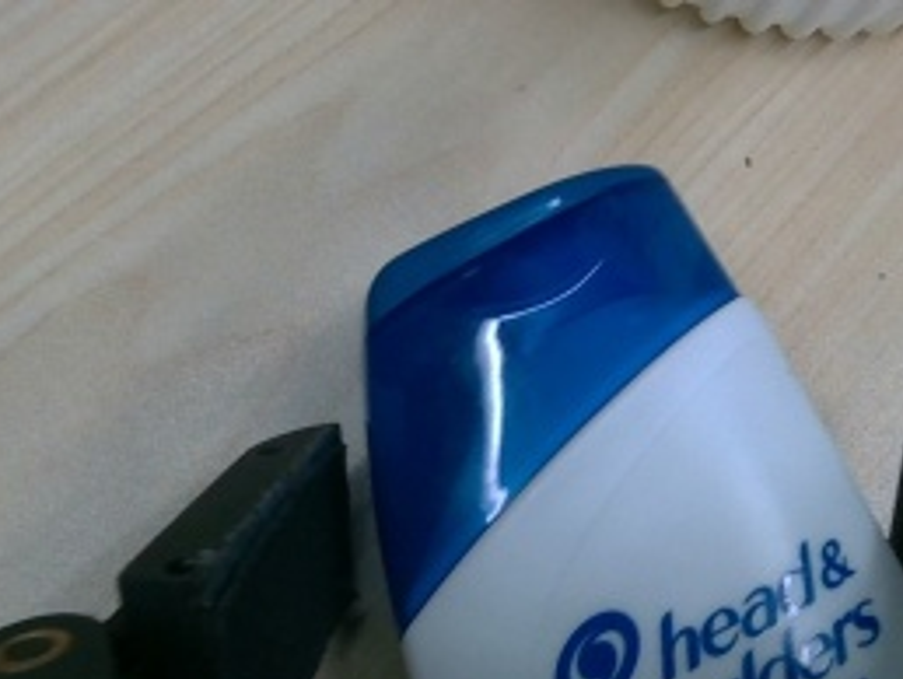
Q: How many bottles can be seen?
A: Just one.
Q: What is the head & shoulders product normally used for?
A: It is normally used for washing hair.
Q: Quick one: depth of the blue cap at 530,351? Roughly is fine.
A: 8 centimetres
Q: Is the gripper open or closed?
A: The gripper is open, with its dark jaws wide apart at the left and right of the view.
